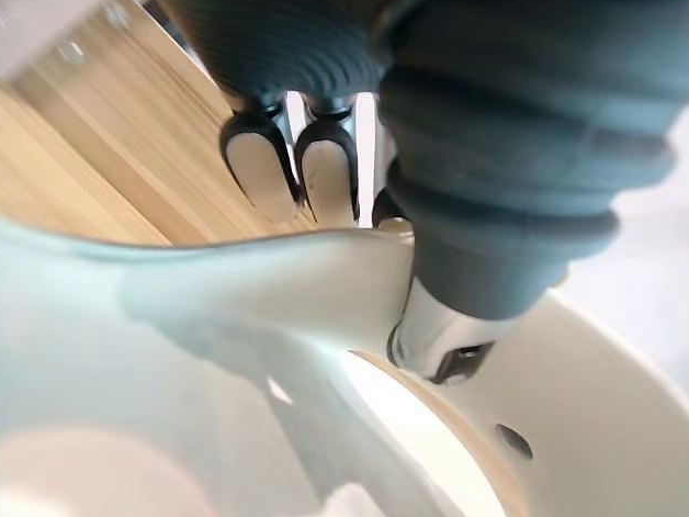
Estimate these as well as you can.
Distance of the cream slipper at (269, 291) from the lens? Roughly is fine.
The depth is 9 cm.

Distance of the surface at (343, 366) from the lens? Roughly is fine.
The depth is 12 cm.

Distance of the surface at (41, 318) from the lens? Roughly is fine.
The depth is 11 cm.

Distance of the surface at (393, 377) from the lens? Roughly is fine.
The depth is 13 cm.

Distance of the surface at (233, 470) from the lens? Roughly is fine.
The depth is 17 cm.

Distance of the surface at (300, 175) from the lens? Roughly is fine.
The depth is 11 cm.

